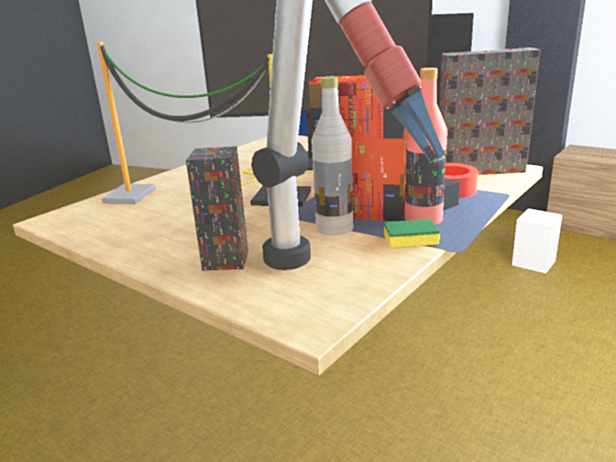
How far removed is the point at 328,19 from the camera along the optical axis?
139.2 centimetres

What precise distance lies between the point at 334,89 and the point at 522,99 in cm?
55.1

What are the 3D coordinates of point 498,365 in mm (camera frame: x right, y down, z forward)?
(744, 526, 2142)

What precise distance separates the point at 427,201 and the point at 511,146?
39.4 centimetres

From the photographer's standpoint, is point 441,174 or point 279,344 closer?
point 279,344

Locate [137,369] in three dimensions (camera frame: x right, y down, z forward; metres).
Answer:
(-0.708, 0.578, 2.212)

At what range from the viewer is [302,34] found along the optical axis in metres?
0.787

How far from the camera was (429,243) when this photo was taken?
3.313ft

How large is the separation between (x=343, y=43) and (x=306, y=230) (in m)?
0.583

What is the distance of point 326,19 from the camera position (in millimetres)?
1392

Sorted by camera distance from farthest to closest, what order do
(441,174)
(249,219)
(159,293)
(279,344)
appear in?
(249,219), (441,174), (159,293), (279,344)

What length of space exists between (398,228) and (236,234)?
30.7 cm

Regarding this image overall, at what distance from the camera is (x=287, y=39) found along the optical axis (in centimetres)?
78.6

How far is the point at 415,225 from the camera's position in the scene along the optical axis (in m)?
1.028

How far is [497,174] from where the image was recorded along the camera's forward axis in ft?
4.472

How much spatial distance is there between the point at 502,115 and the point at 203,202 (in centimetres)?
78.6

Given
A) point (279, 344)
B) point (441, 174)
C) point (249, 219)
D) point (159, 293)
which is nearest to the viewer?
point (279, 344)

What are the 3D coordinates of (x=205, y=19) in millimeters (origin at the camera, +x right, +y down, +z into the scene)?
(-273, -564, 1427)

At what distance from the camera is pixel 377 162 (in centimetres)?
108.4

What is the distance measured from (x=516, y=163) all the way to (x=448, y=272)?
1.554m

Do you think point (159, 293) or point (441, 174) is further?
point (441, 174)

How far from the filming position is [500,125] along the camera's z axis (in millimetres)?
1314
